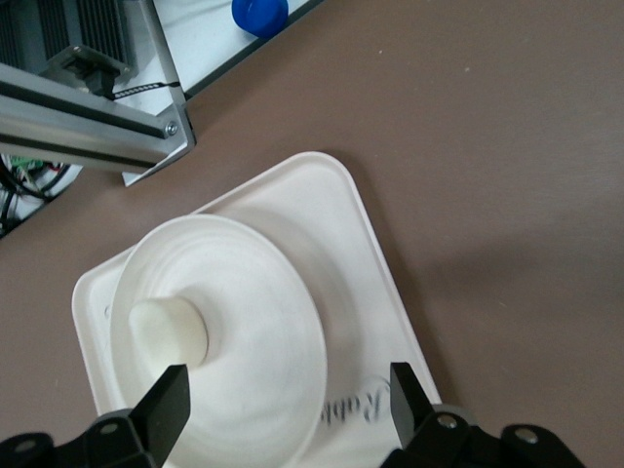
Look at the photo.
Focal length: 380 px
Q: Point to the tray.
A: (x=342, y=244)
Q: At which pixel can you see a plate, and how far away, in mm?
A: (x=253, y=323), 290mm
